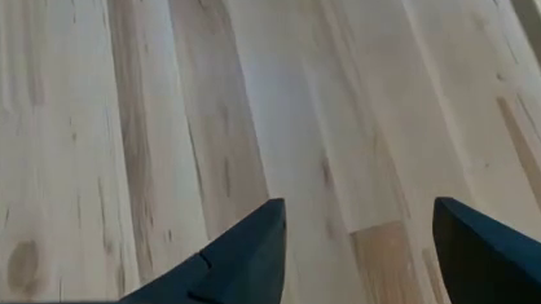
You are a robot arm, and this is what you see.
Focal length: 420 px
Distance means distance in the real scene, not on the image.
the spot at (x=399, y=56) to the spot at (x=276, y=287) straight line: 25.7 cm
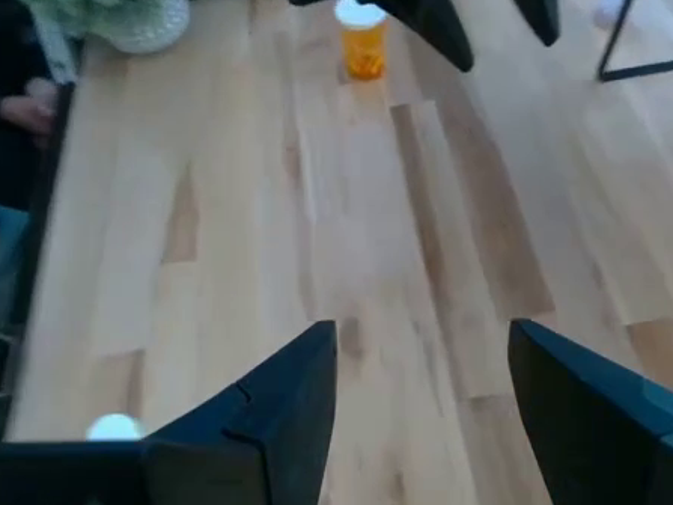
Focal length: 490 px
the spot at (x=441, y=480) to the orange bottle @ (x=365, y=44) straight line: 37.0 cm
